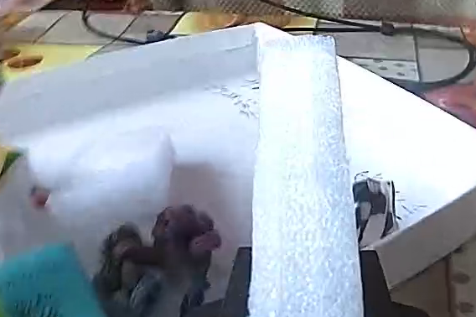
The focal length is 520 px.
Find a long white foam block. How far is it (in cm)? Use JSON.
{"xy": [301, 209], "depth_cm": 10.2}
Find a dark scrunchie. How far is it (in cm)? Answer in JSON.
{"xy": [162, 259], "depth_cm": 19.6}
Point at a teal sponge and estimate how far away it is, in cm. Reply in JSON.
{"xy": [45, 314], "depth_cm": 15.7}
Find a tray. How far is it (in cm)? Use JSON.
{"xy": [464, 200], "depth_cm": 22.1}
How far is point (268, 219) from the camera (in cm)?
10.1
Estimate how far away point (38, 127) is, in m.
0.322
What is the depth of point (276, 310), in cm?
8.7
